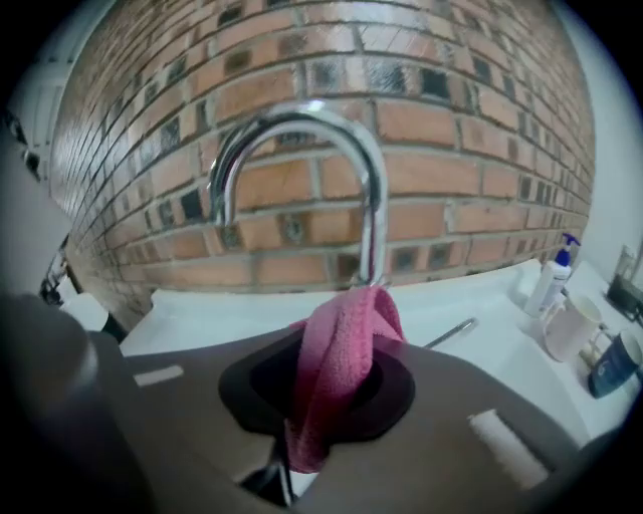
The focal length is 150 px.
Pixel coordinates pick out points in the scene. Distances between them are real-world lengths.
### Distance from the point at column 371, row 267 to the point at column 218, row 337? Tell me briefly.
Looks like 253 mm.

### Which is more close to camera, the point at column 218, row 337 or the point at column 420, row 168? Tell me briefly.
Looks like the point at column 420, row 168.

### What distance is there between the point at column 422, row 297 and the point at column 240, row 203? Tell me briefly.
About 311 mm.

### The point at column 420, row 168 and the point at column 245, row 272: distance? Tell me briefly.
Around 295 mm.

